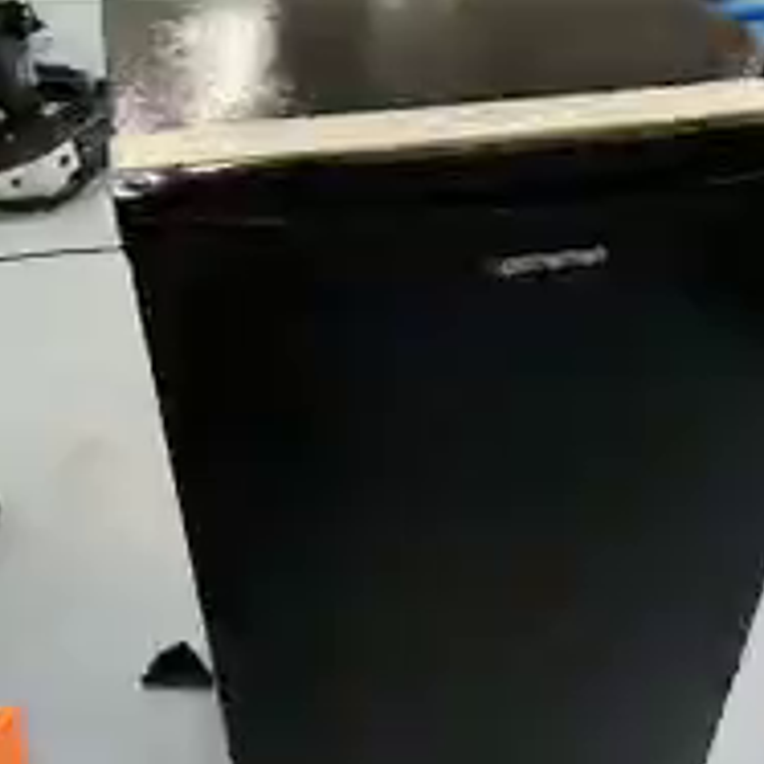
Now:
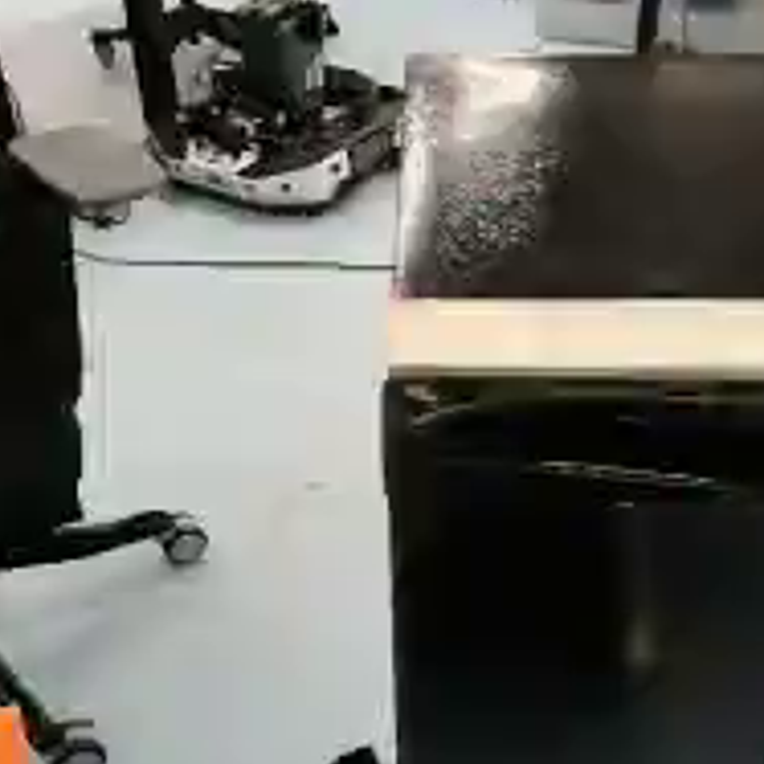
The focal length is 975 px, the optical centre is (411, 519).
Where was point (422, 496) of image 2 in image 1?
[169, 260]
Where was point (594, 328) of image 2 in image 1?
[258, 139]
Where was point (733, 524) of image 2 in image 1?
[370, 254]
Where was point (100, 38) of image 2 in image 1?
out of view
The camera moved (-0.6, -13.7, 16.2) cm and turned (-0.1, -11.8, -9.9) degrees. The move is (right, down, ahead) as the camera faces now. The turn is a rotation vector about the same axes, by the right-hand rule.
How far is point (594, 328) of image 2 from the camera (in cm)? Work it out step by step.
Match in image 1: (258, 139)
Lens distortion: small
Without the rotation = (258, 139) rotated by (0.1, 11.8, 9.9) degrees = (526, 135)
Shift in y = 135 − 328 = -193 px
Pixels from centre = 135 − 519 = -384 px
Depth = (focal length × move down − pixels from centre × move ahead) / shift = (975 × (-13.7) − (-384) × 16.2) / (-193) = (-13357.5 − (-6220.8)) / (-193) = -7136.7 / (-193) = 37.0 cm
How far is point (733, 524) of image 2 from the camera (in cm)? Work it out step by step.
Match in image 1: (370, 254)
Lens distortion: small
Without the rotation = (370, 254) rotated by (0.1, 11.8, 9.9) degrees = (619, 262)
Shift in y = 262 − 524 = -262 px
Pixels from centre = 262 − 519 = -257 px
Depth = (focal length × move down − pixels from centre × move ahead) / shift = (975 × (-13.7) − (-257) × 16.2) / (-262) = (-13357.5 − (-4163.4)) / (-262) = -9194.1 / (-262) = 35.1 cm
